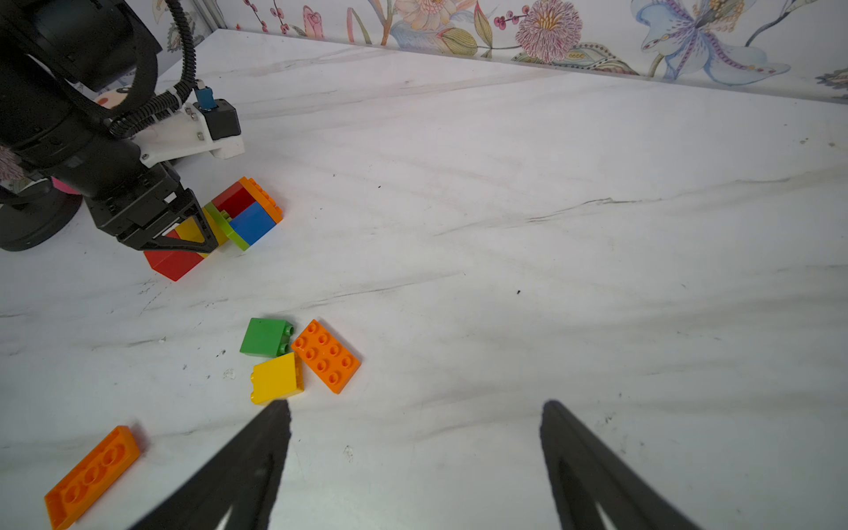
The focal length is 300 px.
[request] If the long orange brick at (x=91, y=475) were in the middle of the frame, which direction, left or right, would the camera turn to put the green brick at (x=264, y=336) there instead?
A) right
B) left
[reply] A
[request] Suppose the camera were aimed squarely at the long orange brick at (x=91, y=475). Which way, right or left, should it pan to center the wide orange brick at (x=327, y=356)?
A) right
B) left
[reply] A
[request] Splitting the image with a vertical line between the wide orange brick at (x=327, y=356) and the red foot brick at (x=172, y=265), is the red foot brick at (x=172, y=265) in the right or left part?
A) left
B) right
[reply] A
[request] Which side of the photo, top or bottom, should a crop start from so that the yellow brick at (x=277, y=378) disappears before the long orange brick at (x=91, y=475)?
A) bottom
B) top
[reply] B
